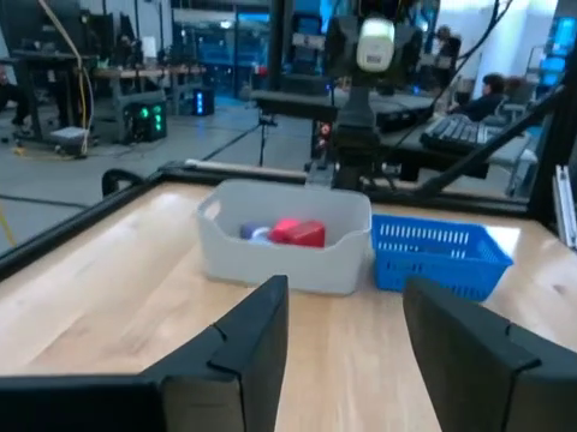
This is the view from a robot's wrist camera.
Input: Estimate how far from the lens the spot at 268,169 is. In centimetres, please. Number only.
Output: 85.3
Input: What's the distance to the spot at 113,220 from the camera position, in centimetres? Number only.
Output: 58.9
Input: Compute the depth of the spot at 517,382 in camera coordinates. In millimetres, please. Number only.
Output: 56
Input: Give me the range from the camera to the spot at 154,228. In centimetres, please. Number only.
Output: 57.1
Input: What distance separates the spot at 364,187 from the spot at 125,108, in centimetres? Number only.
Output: 418.5
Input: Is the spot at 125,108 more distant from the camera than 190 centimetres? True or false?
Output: true
